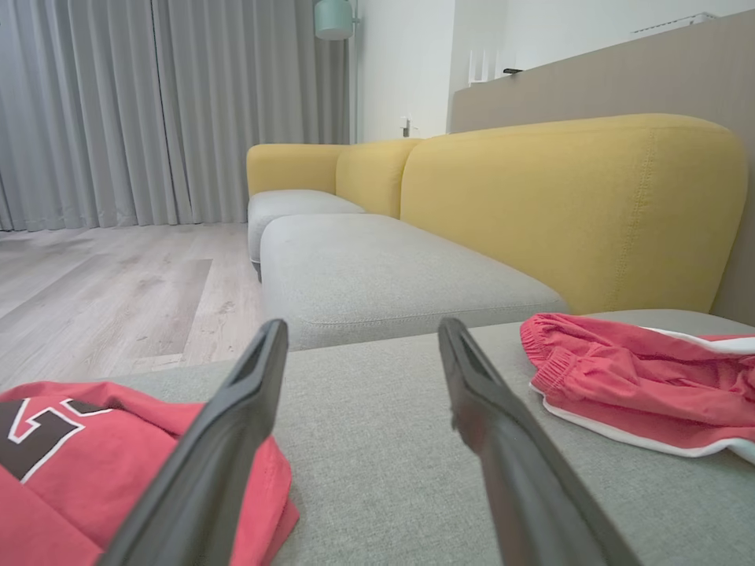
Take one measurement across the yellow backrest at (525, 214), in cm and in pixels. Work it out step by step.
Real size ≈ 108.9 cm
Opposite edges: (400, 216), (741, 212)
Size in pixels = sqrt((741 - 400)^2 + (216 - 212)^2) = 341 px
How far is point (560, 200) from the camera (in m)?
0.815
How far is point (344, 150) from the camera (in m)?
2.560
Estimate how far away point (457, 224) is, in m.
1.230
